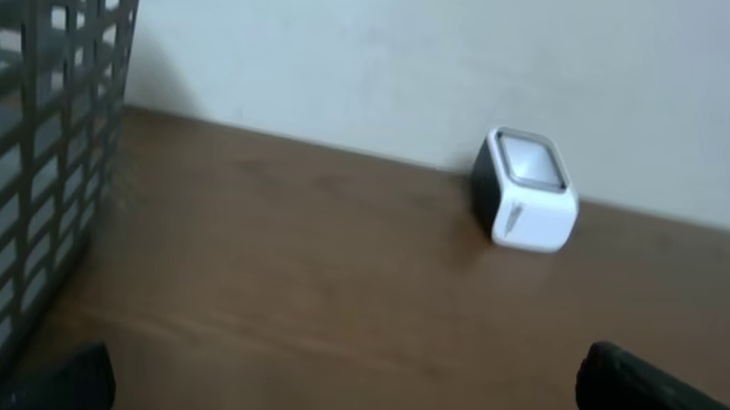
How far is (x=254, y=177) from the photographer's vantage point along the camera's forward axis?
20.09 inches

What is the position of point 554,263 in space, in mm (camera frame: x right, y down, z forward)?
(196, 60, 518)

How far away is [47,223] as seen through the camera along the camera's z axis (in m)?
0.24

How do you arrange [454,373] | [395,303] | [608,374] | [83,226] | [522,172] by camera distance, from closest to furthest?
[608,374], [83,226], [454,373], [395,303], [522,172]

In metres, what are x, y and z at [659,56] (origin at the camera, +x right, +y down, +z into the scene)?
(0.349, -0.176, 0.588)

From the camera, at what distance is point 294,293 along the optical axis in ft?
1.24

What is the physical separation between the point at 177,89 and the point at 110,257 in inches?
10.32

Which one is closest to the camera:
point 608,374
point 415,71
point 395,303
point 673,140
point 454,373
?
point 608,374

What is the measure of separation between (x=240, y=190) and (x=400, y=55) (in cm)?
23.9

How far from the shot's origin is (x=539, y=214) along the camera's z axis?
1.636 ft

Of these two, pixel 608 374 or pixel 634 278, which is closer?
pixel 608 374

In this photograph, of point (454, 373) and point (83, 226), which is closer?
point (83, 226)

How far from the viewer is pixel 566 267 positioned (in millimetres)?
515

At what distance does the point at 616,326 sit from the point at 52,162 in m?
0.45

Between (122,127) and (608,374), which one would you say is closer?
(608,374)

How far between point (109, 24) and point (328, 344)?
239mm

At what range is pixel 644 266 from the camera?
1.846ft

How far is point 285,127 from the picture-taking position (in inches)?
23.36

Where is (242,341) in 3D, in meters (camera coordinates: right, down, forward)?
(-0.082, 0.091, 0.325)

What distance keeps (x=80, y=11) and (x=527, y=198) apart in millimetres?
411

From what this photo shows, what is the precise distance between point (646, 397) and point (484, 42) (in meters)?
0.54

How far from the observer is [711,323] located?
19.52 inches

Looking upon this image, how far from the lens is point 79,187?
0.27m
